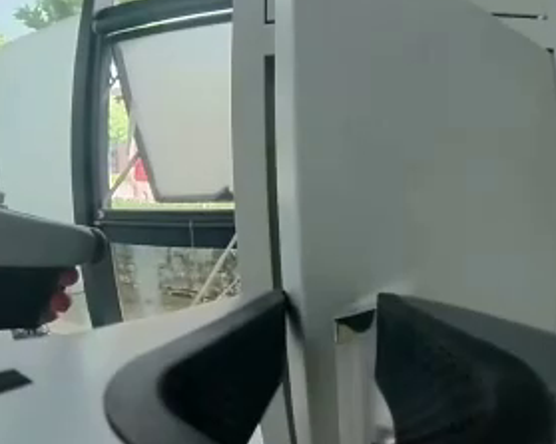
Q1. How much extra depth does the point at column 210, row 24 have over the point at column 503, row 2?
A1. 854mm.

Q2. Tell me how far into the scene the point at column 196, row 50 sits, measured from the camera.
A2. 1078mm.

Q3. Compared with the point at column 256, row 283, is the point at column 62, row 160 closer to the camera? Yes or no?
A3. No.

Q4. Please tell me the depth of the point at column 84, row 2 as seen from the camera.
A4. 999mm.

Q5. Estimate how far from the lens the point at column 218, row 142 is.
A5. 1192mm.

Q6. how far apart the point at column 196, row 50 and the point at column 218, row 142
A6. 383mm.

